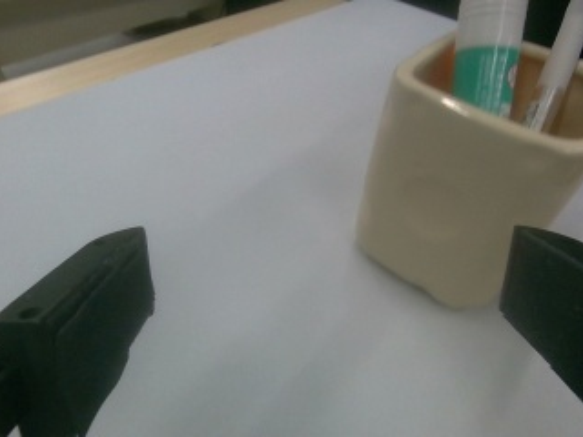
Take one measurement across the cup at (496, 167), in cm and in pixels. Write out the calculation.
True size ≈ 7.7 cm
Endpoints: (388, 99), (562, 208)
Size in the image = √((562 − 388)² + (208 − 99)²) = 205 px
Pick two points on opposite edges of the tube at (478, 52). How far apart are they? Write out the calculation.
True size ≈ 2.6 cm
Endpoints: (454, 49), (519, 59)
Size in the image = √((519 − 454)² + (59 − 49)²) = 66 px
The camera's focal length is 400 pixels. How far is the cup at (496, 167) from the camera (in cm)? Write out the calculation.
Distance from the camera = focal length × true size ÷ size in the image = 400 × 7.7 ÷ 205 = 15.0 cm
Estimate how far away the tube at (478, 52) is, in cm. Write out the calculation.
Distance from the camera = focal length × true size ÷ size in the image = 400 × 2.6 ÷ 66 = 15.8 cm
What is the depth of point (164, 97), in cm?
33.8
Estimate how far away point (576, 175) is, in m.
0.133
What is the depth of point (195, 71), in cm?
37.3
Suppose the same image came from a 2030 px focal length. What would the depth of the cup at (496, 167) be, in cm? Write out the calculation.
Distance from the camera = focal length × true size ÷ size in the image = 2030 × 7.7 ÷ 205 = 76.2 cm
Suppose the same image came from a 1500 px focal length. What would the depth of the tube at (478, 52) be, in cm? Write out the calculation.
Distance from the camera = focal length × true size ÷ size in the image = 1500 × 2.6 ÷ 66 = 59.1 cm
